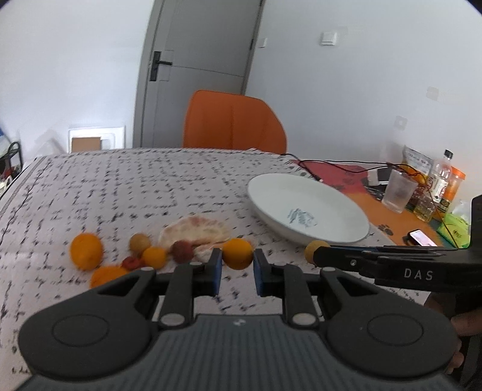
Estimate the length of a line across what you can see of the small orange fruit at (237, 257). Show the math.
Physical size ≈ 2.1 cm
Edge pixels: (237, 238), (237, 270)
Apparent size = 270 − 238 = 32 px
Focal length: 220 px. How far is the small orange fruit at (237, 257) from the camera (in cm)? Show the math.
Depth = focal length × physical size ÷ apparent size = 220 × 2.1 ÷ 32 = 14.4 cm
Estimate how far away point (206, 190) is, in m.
0.376
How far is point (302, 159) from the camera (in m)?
1.257
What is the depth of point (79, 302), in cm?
5.6
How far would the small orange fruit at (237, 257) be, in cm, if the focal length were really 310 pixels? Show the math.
Depth = focal length × physical size ÷ apparent size = 310 × 2.1 ÷ 32 = 20.3 cm
